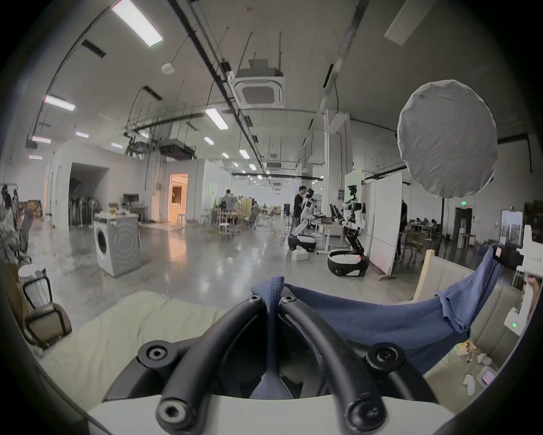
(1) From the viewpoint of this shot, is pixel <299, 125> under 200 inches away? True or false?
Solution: false
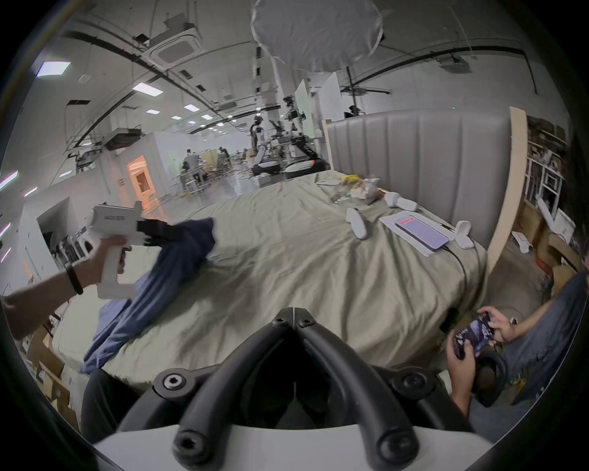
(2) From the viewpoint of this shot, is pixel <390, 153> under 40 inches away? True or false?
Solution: true
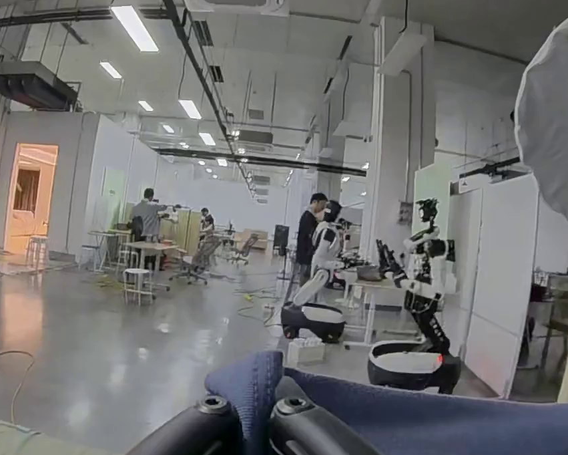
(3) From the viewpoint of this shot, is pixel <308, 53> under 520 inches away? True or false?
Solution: true
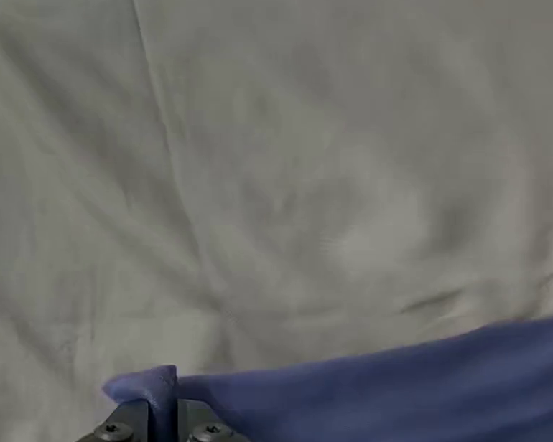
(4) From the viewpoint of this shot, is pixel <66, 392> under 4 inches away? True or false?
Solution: false
